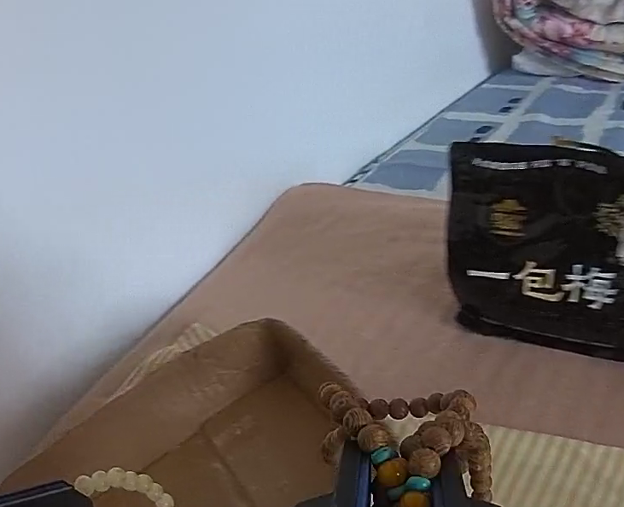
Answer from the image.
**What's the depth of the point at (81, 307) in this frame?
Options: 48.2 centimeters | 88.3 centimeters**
48.2 centimeters

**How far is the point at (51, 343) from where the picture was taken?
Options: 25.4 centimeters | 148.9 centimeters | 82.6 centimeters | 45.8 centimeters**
45.8 centimeters

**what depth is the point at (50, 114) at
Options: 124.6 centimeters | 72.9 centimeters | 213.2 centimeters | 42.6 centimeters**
42.6 centimeters

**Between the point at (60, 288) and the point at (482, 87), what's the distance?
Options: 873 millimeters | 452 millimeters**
873 millimeters

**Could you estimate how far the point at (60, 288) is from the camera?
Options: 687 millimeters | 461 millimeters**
461 millimeters

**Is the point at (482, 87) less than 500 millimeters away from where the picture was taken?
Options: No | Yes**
No

